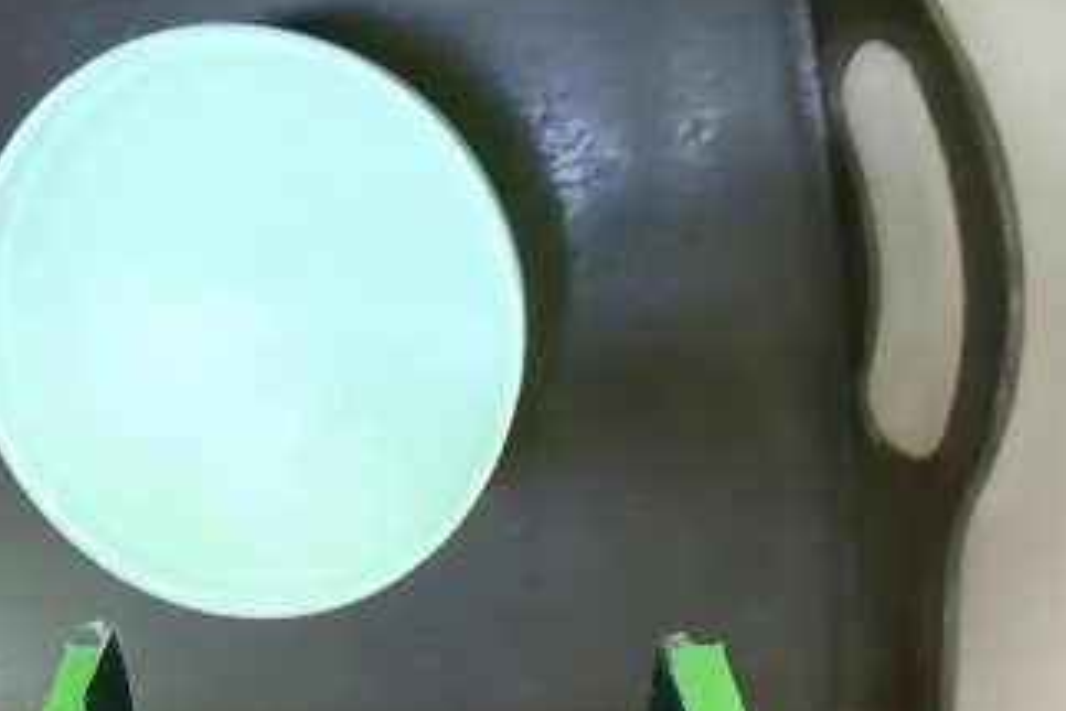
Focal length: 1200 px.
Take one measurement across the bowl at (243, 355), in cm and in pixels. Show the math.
Real size: about 11.5 cm
Edge pixels: (243, 24), (243, 616)
Size in the image = 616 - 24 = 592 px
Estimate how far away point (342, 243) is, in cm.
25.8
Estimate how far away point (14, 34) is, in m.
0.281
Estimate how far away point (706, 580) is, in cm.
26.9
